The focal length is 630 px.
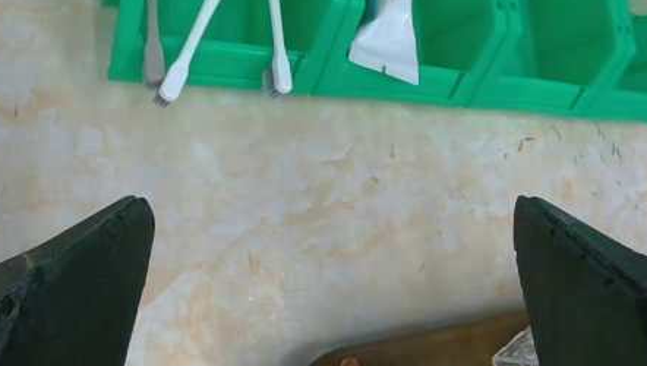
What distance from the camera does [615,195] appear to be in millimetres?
553

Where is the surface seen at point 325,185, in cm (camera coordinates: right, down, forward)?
(0.1, 0.1, 41.5)

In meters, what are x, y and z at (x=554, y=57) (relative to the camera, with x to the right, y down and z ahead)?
(0.189, -0.103, 0.509)

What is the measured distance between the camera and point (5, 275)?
3.84 inches

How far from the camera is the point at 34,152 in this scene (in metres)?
0.333

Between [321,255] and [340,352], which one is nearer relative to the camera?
[340,352]

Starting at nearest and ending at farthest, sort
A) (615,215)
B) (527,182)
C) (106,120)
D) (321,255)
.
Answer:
1. (106,120)
2. (321,255)
3. (527,182)
4. (615,215)

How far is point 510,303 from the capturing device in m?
0.475

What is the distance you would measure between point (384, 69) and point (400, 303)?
156mm

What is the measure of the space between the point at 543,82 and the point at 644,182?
191 millimetres

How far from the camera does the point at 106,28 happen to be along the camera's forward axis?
360 millimetres

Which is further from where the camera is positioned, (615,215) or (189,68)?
(615,215)

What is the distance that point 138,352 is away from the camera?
0.345 metres

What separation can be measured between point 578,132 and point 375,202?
224mm

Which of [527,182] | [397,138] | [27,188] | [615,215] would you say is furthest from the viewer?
[615,215]

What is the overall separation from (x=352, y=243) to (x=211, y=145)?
0.367 feet

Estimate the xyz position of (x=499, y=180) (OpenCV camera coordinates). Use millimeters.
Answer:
(136, -2, 489)

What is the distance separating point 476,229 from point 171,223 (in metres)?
0.226

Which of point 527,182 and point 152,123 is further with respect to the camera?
point 527,182

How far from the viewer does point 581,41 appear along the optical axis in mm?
485

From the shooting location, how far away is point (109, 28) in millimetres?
361

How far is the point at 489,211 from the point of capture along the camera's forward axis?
48.0 cm
